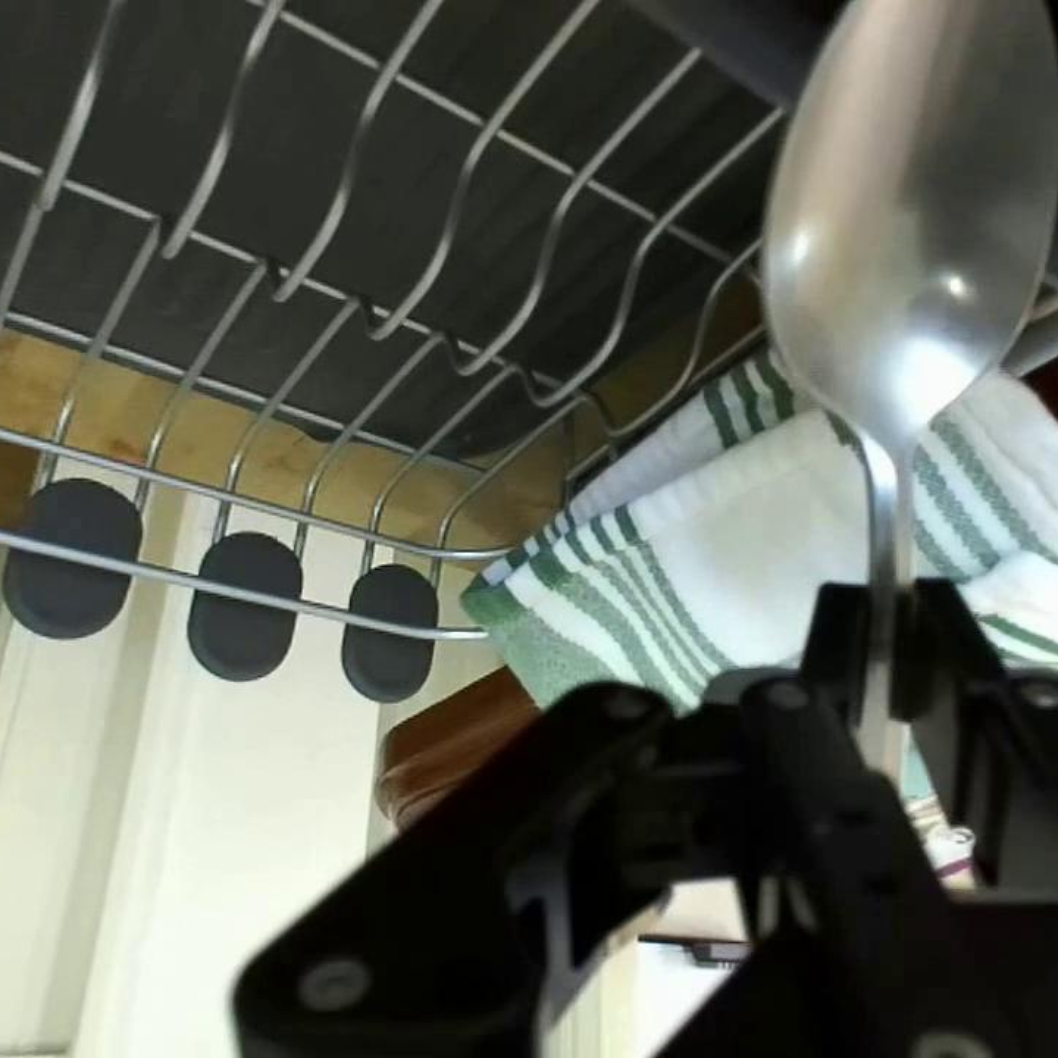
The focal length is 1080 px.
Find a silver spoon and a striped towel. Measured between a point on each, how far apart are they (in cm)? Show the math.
Silver spoon: pixel (913, 203), depth: about 15.7 cm
Striped towel: pixel (651, 597), depth: about 37.1 cm
Difference across the image: about 8.2 cm
Depth difference = 37.1 - 15.7 = 21.4 cm
Total distance = sqrt(difference across the image^2 + depth difference^2) = sqrt(8.2^2 + 21.4^2) = 22.9 cm
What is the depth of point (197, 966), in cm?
162.6
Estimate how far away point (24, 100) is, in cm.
29.0
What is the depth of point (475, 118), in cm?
30.1
